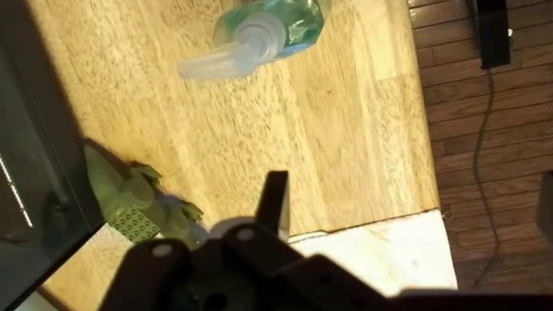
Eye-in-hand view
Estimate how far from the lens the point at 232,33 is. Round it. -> 28 cm
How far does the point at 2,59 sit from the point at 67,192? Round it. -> 12 cm
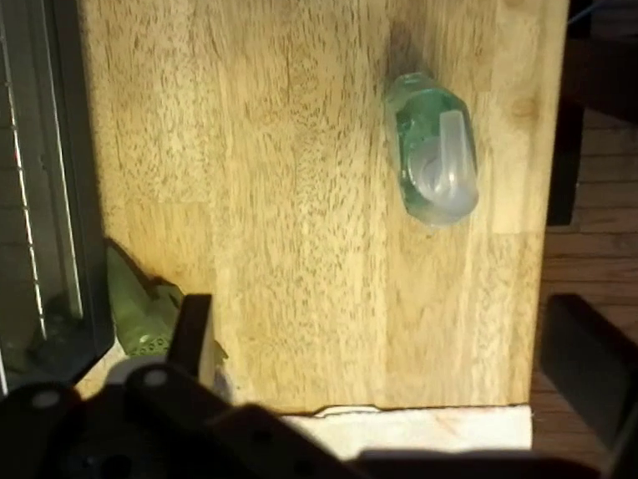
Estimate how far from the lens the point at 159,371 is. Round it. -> 11 cm
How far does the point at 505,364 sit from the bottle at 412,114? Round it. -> 24 cm
